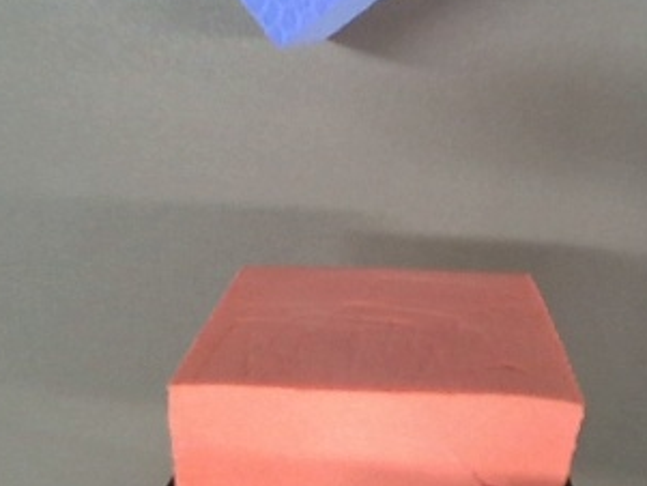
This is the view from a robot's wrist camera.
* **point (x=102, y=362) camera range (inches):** 10
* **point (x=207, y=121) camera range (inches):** 9
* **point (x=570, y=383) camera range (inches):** 5
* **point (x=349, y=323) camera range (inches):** 6
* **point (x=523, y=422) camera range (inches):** 5
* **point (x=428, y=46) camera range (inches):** 9
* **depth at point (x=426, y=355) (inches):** 5
